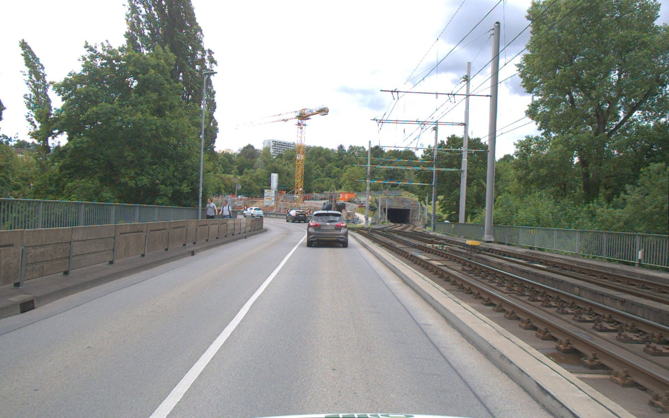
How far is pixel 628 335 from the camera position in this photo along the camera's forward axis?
7297 mm

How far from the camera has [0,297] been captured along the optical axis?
25.4ft

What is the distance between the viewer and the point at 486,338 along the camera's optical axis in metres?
6.53

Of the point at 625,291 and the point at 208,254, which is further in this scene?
the point at 208,254

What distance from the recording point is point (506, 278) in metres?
13.5

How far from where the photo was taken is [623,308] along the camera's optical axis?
973cm

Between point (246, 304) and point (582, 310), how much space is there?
17.8 ft

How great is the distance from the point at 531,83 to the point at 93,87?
4739cm

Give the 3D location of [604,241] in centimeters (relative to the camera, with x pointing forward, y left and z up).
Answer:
(1956, -919, -121)

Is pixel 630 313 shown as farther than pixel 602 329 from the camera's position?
Yes

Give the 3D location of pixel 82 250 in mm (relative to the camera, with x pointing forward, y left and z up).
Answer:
(10536, 4822, -796)

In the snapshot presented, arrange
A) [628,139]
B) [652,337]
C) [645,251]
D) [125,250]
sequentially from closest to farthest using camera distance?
1. [652,337]
2. [125,250]
3. [645,251]
4. [628,139]

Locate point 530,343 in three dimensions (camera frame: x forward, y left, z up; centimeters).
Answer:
(597, -203, -140)

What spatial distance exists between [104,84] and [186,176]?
7.12 meters

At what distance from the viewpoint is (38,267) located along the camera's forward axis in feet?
29.1

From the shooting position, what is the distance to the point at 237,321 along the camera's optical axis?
297 inches

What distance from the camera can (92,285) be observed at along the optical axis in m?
10.1

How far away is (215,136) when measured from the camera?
50005mm

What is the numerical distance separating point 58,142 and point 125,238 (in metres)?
24.1

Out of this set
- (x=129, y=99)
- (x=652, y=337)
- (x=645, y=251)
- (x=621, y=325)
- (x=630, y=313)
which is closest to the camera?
(x=652, y=337)

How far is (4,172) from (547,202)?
4228cm

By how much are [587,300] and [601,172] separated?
50112 millimetres

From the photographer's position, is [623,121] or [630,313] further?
[623,121]
